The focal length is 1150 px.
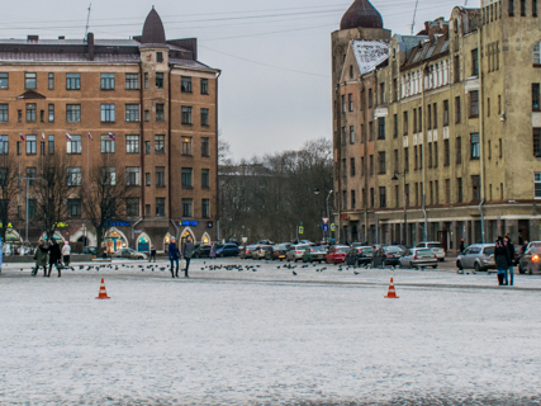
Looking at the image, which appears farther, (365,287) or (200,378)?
(365,287)

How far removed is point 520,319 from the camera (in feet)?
72.0

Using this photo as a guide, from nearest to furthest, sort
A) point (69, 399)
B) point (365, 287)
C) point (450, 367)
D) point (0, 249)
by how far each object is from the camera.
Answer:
point (69, 399) < point (450, 367) < point (365, 287) < point (0, 249)

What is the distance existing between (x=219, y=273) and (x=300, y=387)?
136 ft

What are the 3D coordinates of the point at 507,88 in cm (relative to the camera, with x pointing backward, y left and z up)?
(-8013, -1629, 794)

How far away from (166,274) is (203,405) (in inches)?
1551

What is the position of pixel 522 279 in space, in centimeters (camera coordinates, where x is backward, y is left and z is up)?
(-4591, -981, -296)

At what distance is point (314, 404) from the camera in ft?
36.1

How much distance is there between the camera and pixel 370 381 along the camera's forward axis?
12.6m

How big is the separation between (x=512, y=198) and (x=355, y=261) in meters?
15.9

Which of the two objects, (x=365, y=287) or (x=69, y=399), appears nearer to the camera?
(x=69, y=399)

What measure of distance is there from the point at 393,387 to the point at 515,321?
972cm

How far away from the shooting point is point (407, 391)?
38.7 feet

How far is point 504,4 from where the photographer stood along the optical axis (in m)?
79.5

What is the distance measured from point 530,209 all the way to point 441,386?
69.1m

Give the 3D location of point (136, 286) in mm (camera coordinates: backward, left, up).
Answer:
(-37570, 4393, -2705)

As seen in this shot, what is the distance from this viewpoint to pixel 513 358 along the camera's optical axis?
48.4 ft

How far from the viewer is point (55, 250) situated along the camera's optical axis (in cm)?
4618

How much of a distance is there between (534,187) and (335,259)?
16053 millimetres

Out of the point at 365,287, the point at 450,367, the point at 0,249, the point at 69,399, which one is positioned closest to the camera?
the point at 69,399

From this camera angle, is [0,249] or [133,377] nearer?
[133,377]

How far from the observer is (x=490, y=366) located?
1396 centimetres

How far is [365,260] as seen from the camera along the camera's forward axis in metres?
69.3
